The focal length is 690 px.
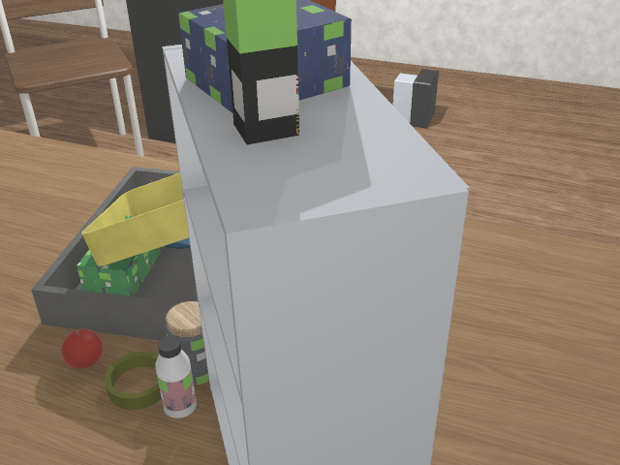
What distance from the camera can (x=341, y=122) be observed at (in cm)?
57.7

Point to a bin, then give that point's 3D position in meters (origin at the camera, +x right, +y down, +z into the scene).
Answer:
[141, 226], at (-0.264, -0.010, 1.086)

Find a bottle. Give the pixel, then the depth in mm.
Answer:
[174,378], 936 mm

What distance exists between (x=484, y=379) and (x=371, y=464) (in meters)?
0.45

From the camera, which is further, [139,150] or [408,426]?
[139,150]

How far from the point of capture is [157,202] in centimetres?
133.4

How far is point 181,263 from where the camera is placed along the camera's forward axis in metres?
1.27

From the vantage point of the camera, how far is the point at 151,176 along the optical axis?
4.628 ft

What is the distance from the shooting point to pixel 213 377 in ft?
3.30

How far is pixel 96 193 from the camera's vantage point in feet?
4.86

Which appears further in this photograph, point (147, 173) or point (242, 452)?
point (147, 173)

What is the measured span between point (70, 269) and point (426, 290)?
0.83 metres

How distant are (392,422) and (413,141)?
24.8 centimetres

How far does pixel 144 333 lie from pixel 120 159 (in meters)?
0.62

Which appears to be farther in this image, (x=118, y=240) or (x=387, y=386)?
(x=118, y=240)

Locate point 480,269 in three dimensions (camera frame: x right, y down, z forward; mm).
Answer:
(308, 67, 1249)

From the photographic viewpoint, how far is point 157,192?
4.354 ft

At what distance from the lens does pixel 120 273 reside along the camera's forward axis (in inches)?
45.67

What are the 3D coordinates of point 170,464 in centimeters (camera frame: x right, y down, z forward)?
(-18.5, 30.9, 91.8)
